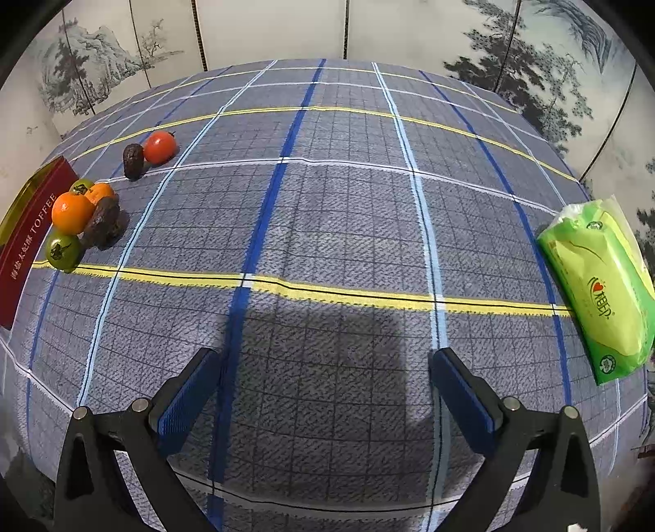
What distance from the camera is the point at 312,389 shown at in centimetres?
10.5

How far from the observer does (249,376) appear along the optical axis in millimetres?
107

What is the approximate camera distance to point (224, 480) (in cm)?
8.1

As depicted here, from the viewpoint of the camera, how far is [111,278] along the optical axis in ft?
0.43

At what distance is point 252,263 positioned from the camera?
0.14 metres

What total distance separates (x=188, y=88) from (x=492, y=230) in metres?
0.53

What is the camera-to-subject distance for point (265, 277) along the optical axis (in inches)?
5.20

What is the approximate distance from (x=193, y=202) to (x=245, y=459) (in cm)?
16.7

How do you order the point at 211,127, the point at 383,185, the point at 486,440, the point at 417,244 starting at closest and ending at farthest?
the point at 486,440, the point at 417,244, the point at 383,185, the point at 211,127

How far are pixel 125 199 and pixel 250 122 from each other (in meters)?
0.15

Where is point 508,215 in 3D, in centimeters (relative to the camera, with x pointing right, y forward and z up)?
(15.1, 16.3, 5.2)

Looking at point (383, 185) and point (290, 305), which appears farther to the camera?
point (383, 185)

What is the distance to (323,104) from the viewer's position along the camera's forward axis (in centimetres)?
24.0

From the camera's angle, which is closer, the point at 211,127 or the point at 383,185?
the point at 383,185

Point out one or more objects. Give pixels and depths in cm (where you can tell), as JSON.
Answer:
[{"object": "bench", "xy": [348, 205], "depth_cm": 15.7}, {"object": "folding screen", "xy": [123, 53]}, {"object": "tissue pack", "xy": [602, 287]}]

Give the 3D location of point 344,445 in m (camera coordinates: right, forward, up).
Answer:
(0.008, 0.092, -0.074)

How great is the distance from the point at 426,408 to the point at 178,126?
36.3 cm

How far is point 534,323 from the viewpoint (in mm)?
119
